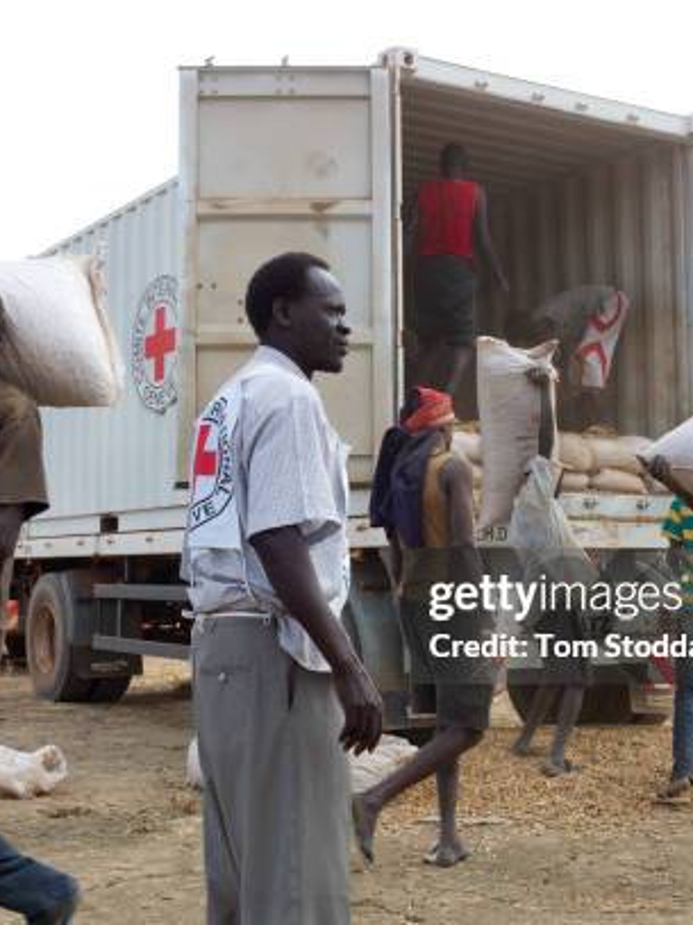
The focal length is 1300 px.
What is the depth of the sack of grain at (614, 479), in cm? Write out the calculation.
Endpoints: (589, 479), (645, 484)
Actual size ≈ 27.1 cm
Size in pixels = √((645 − 589)² + (484 − 479)²) = 56 px
Depth = focal length × actual size ÷ size in pixels = 1300 × 27.1 ÷ 56 = 629.1 cm
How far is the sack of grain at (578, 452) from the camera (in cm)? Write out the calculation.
Endpoints: (556, 452), (594, 452)
Actual size ≈ 18.2 cm
Size in pixels = 594 − 556 = 38 px
Depth = focal length × actual size ÷ size in pixels = 1300 × 18.2 ÷ 38 = 622.6 cm
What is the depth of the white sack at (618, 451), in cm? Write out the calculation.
Endpoints: (583, 435), (652, 443)
Actual size ≈ 34.6 cm
Size in pixels = √((652 − 583)² + (443 − 435)²) = 69 px
Depth = focal length × actual size ÷ size in pixels = 1300 × 34.6 ÷ 69 = 651.9 cm
